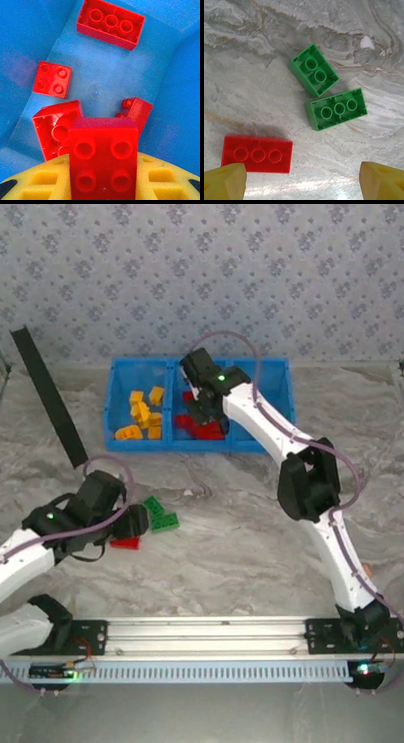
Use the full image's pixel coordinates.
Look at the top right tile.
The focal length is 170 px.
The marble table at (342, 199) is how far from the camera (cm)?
I'd estimate 21.1 cm.
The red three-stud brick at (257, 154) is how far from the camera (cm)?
I'd estimate 16.6 cm.
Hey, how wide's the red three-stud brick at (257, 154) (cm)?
Looks like 3.3 cm.
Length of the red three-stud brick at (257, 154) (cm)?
Roughly 6.4 cm at its longest.
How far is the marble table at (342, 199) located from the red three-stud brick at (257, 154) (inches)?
My estimate is 4.8 in.
